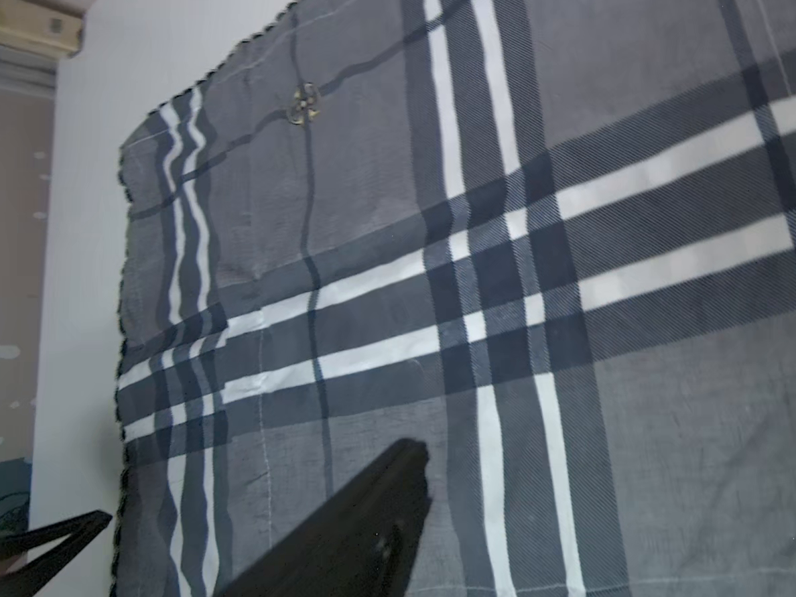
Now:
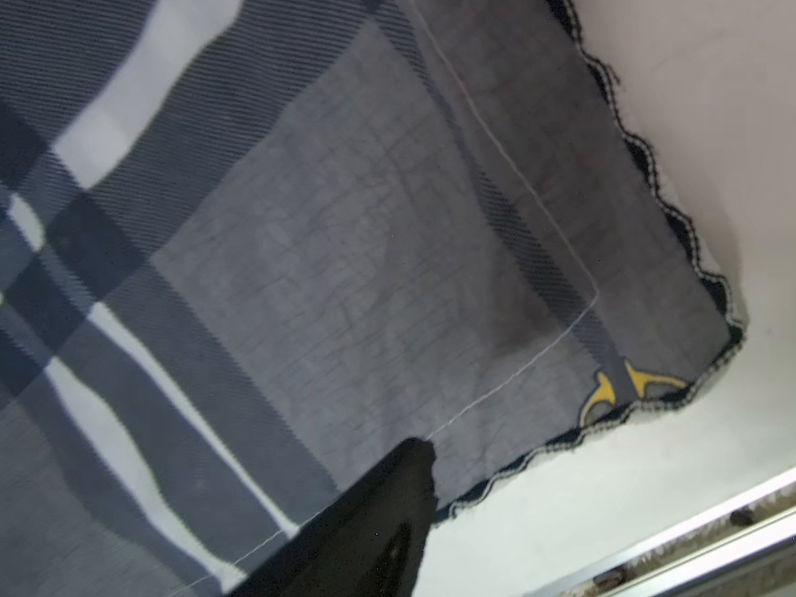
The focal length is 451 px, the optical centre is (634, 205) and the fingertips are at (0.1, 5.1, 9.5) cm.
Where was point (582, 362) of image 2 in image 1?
out of view
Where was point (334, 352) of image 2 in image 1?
[679, 478]
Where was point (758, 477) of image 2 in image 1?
out of view
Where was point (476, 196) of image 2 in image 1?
out of view
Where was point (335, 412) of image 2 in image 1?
[656, 519]
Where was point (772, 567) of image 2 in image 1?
out of view
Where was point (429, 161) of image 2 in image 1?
out of view
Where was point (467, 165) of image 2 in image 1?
out of view
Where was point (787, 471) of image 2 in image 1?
out of view
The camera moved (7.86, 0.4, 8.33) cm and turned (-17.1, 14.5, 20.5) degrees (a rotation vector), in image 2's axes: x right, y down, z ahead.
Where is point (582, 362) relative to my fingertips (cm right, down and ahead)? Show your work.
In image 1: out of view, so can't triangulate
Depth ≈ 11.7 cm
Right of the camera ≈ -1.3 cm
Down from the camera ≈ 3.8 cm
Offset = (right, down, depth) - fingertips = (-1.3, 3.8, 11.7) - (0.1, 5.1, 9.5) = (-1.4, -1.3, 2.2) cm
If I closed now, would that point be between the fingertips? no
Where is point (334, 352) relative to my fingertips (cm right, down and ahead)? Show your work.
In image 1: (679, 478)
Lens distortion: small
Corrected for the turn = (679, 478) rotated by (17.1, -14.5, -20.5) degrees = (627, 309)
Shift in x = 627 - 334 = 293 px
Pixels from centre = 627 - 634 = -7 px
Depth = (focal length * move right - pixels from centre * move ahead) / shift = (451 * 7.86 - (-7) * 8.33) / 293 = (3544.86 - (-58.31)) / 293 = 3603.17 / 293 = 12.3 cm
Right of the camera ≈ -8.2 cm
Down from the camera ≈ 3.7 cm
Offset = (right, down, depth) - fingertips = (-8.2, 3.7, 12.3) - (0.1, 5.1, 9.5) = (-8.3, -1.4, 2.8) cm
If I closed now, would that point be between the fingertips? no
